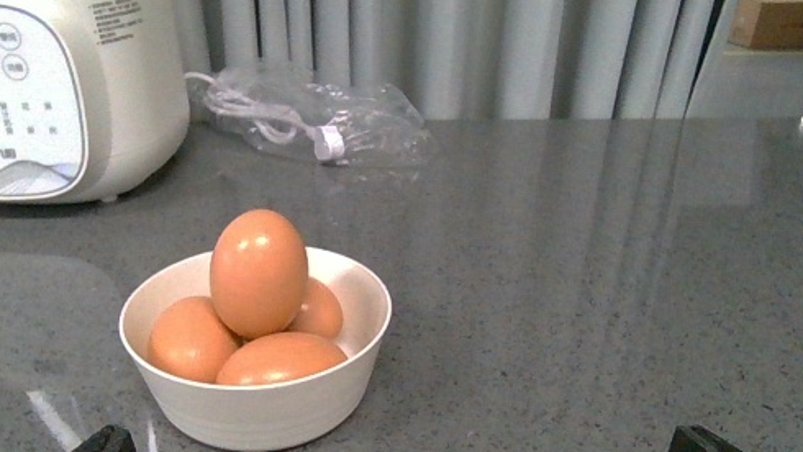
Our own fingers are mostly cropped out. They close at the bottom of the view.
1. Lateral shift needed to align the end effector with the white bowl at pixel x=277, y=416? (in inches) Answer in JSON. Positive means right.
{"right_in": -1.2}
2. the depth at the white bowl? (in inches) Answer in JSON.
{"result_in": 9.9}
